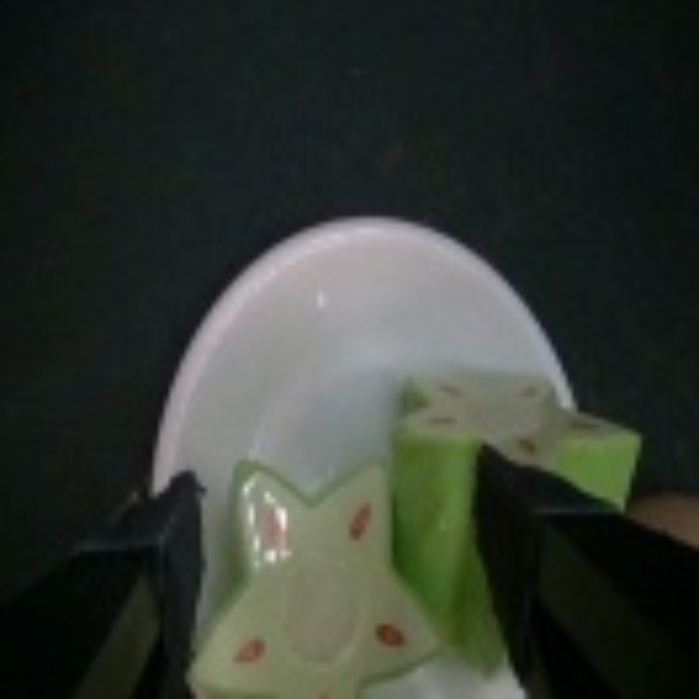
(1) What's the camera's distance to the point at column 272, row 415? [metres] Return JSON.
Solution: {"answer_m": 0.17}
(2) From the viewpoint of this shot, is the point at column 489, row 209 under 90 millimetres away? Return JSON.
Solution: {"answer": false}
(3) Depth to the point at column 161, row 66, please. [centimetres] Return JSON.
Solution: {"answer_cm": 18}
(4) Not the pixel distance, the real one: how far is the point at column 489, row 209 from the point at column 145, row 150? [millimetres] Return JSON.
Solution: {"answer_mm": 77}
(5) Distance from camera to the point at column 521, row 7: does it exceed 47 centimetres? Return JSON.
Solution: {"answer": false}
